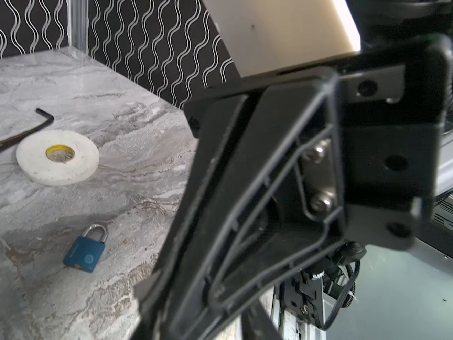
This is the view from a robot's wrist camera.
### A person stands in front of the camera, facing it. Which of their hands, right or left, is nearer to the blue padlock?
Right

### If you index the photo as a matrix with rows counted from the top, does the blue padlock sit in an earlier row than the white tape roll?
No

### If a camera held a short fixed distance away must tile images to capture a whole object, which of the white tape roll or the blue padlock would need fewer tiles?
The blue padlock

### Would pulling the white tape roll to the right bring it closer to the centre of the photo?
Yes

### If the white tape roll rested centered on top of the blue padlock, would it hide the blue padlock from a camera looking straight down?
Yes

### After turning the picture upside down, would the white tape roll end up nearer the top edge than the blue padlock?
No

